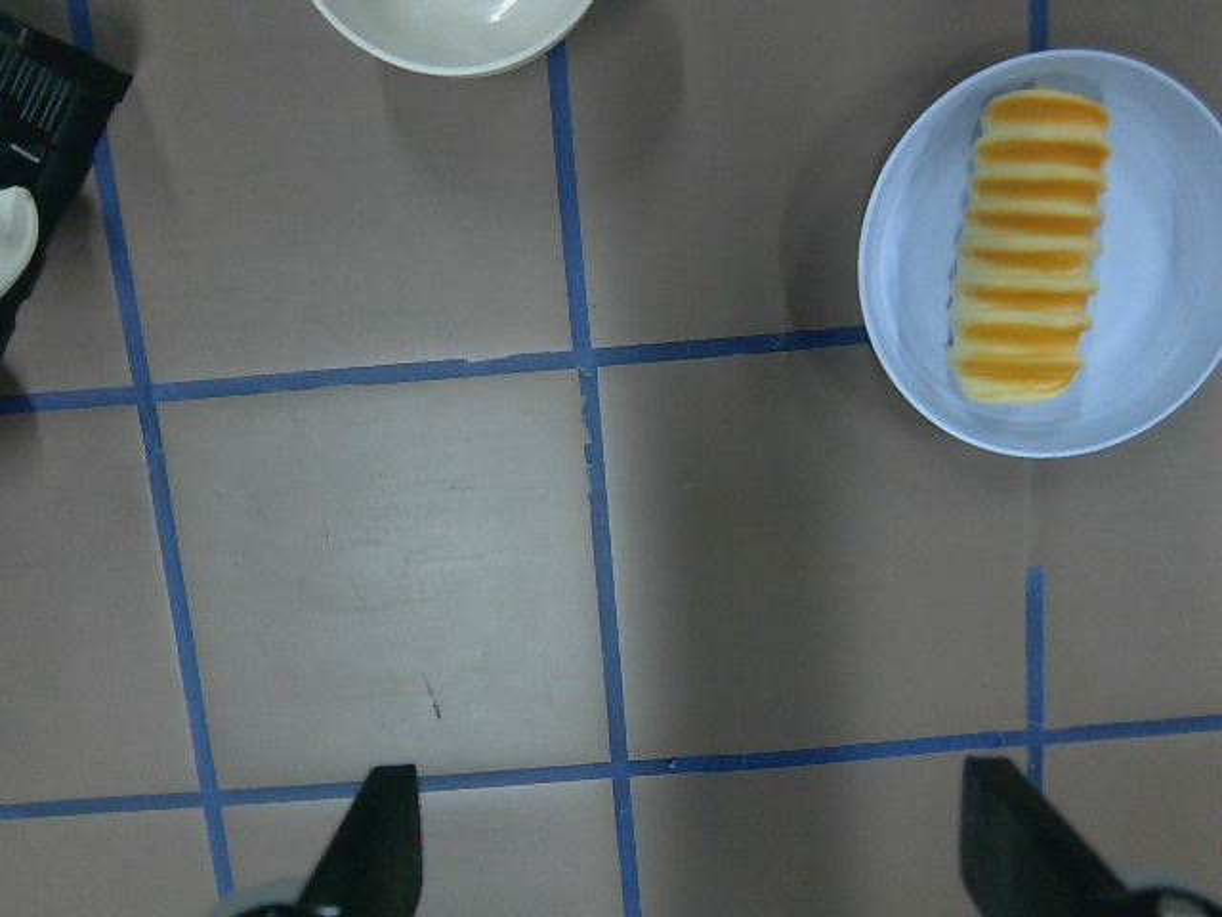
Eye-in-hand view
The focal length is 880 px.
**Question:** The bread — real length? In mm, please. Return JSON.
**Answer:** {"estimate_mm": 150}

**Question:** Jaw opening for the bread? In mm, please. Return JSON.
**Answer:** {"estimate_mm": 63}

